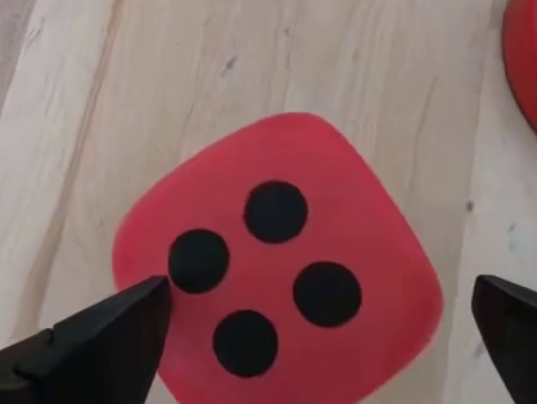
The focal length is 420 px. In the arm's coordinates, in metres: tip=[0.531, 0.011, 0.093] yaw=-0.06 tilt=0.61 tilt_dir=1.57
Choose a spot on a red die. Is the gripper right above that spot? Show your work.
Red die: pixel (271, 228)
Where the gripper would land: (325, 293)
Offset right in the picture ≈ -0.014 m
Offset up in the picture ≈ 0.016 m
Picture right, in the arm's axes = (cos(yaw), sin(yaw)) = (cos(-0.06), sin(-0.06)) = (0.998, -0.060)
Picture up, in the arm's axes = (-sin(yaw), cos(yaw)) = (0.060, 0.998)
Move = offset right · picture right + offset up · picture up = -0.014 · (0.998, -0.060) + 0.016 · (0.060, 0.998) = (-0.013, 0.017) m
Goal = tip + move = (0.531, 0.011) + (-0.013, 0.017) = (0.518, 0.028) m
Length of the move = √((-0.013)² + 0.017²) = 0.021 m
Lined up (within 0.02 m)? 0.021 ≥ 0.02, so no
